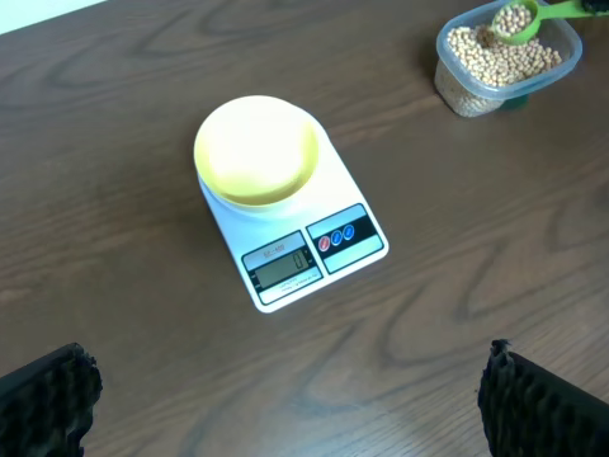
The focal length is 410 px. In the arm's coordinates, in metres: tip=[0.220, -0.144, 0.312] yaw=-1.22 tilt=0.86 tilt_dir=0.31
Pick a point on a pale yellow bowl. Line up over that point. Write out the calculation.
Pale yellow bowl: at (258, 139)
Going straight down, the gripper lands at: (275, 395)
Gap right in the image ≈ -0.025 m
Gap up in the image ≈ 0.250 m
Image right, in the arm's axes = (cos(yaw), sin(yaw)) = (cos(-1.22), sin(-1.22)) = (0.344, -0.939)
Image up, in the arm's axes = (-sin(yaw), cos(yaw)) = (0.939, 0.344)
Move = gap right × image right + gap up × image up = -0.025 × (0.344, -0.939) + 0.250 × (0.939, 0.344) = (0.226, 0.109) m
Target = tip + move = (0.220, -0.144) + (0.226, 0.109) = (0.446, -0.035) m
Distance to move = √(0.226² + 0.109²) = 0.251 m
Lined up already (within 0.02 m)? 0.251 ≥ 0.02, so no
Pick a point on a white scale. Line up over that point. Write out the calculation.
White scale: at (306, 243)
Going straight down, the gripper lands at: (275, 395)
Gap right in the image ≈ 0.028 m
Gap up in the image ≈ 0.145 m
Image right, in the arm's axes = (cos(yaw), sin(yaw)) = (cos(-1.22), sin(-1.22)) = (0.344, -0.939)
Image up, in the arm's axes = (-sin(yaw), cos(yaw)) = (0.939, 0.344)
Move = gap right × image right + gap up × image up = 0.028 × (0.344, -0.939) + 0.145 × (0.939, 0.344) = (0.146, 0.024) m
Target = tip + move = (0.220, -0.144) + (0.146, 0.024) = (0.366, -0.120) m
Distance to move = √(0.146² + 0.024²) = 0.148 m
Lined up already (within 0.02 m)? 0.148 ≥ 0.02, so no
